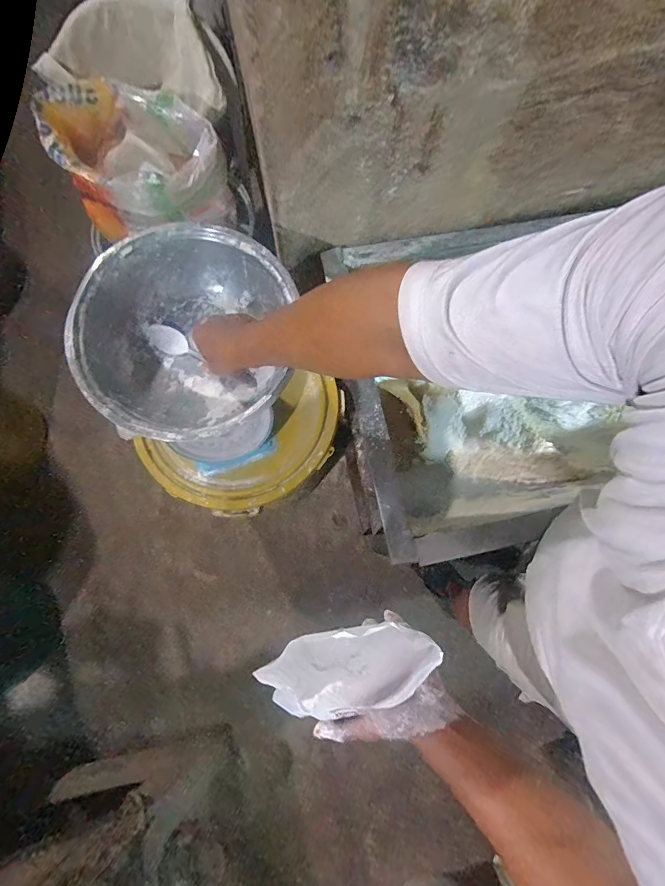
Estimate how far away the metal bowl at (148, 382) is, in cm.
55.3
